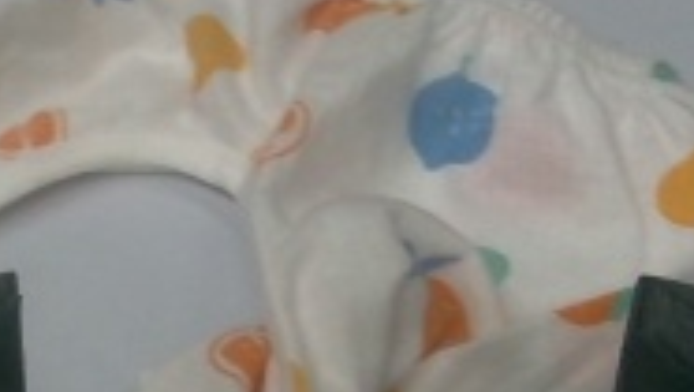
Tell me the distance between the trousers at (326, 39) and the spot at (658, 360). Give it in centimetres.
Approx. 17.7 cm

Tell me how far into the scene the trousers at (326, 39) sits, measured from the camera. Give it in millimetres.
Approx. 250 mm

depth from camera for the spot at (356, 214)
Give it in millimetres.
Approx. 190 mm

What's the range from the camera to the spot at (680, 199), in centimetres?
Approx. 22.1 cm

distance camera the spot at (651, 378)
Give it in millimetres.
Approx. 91 mm

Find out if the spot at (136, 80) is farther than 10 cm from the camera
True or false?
True

